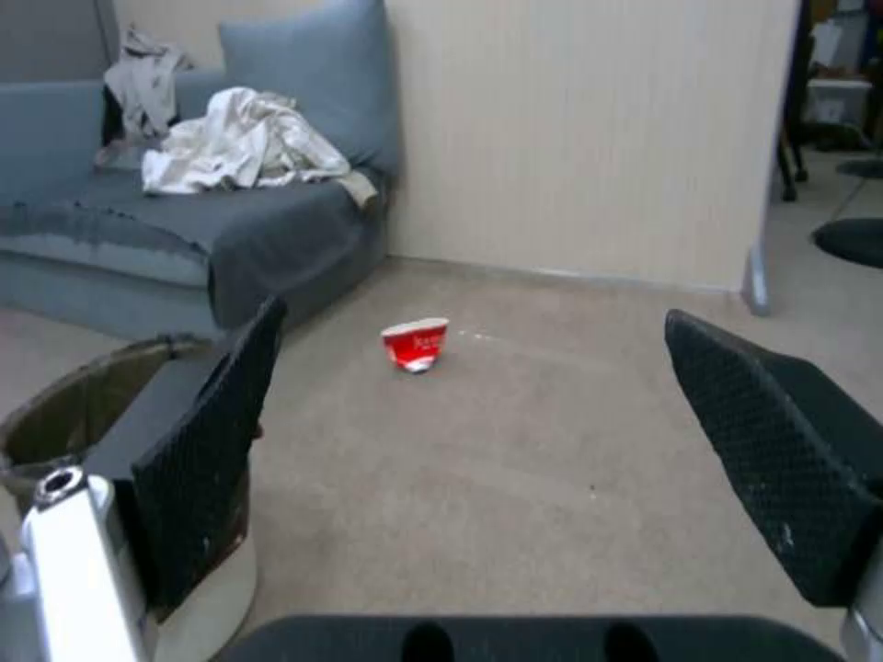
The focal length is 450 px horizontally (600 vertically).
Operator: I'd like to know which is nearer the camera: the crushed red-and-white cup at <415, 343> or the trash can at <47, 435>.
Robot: the trash can
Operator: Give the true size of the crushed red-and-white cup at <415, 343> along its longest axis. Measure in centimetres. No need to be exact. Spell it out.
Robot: thirteen centimetres
